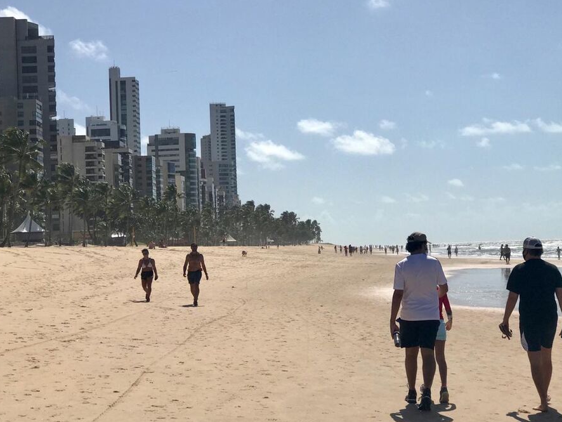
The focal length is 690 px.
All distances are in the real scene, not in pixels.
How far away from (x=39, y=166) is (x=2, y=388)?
66662mm

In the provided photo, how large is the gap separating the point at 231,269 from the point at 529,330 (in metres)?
42.9

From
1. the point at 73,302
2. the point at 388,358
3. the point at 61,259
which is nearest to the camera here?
the point at 388,358

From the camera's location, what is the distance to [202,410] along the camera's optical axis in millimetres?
7790

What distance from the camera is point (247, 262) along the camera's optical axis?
6427cm

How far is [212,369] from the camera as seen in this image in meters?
10.5

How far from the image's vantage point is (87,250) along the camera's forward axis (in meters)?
55.8

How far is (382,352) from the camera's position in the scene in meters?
12.6

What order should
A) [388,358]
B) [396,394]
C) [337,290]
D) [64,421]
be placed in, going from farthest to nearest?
[337,290]
[388,358]
[396,394]
[64,421]

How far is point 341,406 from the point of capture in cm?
817

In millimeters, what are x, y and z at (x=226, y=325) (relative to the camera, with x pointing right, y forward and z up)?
(-1296, 16166, -2711)

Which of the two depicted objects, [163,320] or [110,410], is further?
[163,320]

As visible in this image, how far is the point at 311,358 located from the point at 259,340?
230cm

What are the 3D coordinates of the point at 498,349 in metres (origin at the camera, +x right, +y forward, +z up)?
(4.18, 13.34, -2.67)

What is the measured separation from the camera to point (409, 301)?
782cm

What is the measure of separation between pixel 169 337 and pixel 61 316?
154 inches

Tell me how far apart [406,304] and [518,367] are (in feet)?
14.7

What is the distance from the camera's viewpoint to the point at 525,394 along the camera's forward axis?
29.9 feet

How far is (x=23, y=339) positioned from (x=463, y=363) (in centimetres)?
783

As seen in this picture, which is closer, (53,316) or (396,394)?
(396,394)

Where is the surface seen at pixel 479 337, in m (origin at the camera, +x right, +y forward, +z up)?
(4.42, 15.44, -2.82)

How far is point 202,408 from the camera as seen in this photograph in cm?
792

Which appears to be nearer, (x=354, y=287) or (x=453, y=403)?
(x=453, y=403)
